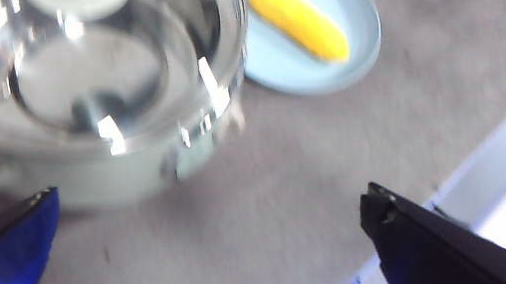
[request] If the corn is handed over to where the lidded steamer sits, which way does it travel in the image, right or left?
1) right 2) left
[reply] 2) left
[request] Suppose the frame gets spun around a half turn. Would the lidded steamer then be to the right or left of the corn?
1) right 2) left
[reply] 1) right
